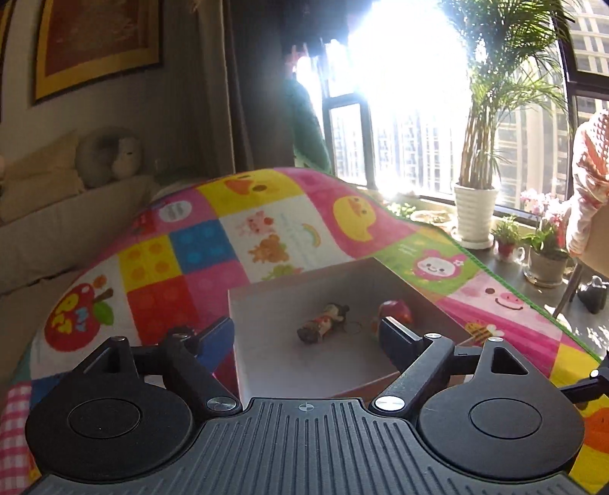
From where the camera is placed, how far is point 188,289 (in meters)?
0.418

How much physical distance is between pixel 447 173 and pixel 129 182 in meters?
2.162

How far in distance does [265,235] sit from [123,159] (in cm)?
89.5

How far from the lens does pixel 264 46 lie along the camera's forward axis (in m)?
0.965

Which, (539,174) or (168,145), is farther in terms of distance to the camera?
(539,174)

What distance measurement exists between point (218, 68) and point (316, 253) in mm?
654

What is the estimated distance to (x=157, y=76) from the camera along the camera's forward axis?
104.3cm

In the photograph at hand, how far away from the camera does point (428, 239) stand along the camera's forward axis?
23.43 inches

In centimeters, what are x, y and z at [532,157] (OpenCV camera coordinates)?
(151.5, -60.9, 138.7)

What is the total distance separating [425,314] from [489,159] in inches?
64.89

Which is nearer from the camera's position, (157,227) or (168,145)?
(157,227)

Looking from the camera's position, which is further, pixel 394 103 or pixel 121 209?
pixel 394 103

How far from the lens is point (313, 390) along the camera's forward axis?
25.9cm

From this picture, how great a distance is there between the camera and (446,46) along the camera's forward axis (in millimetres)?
1498

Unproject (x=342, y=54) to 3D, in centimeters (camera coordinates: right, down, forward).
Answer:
(35.8, -184.4, 227.3)

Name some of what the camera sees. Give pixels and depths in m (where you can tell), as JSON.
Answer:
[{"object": "small figurine keychain", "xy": [323, 322], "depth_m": 0.326}, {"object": "pink-red toy", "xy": [396, 310]}]

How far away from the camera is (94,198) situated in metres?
0.889

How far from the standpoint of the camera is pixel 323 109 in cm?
315.8
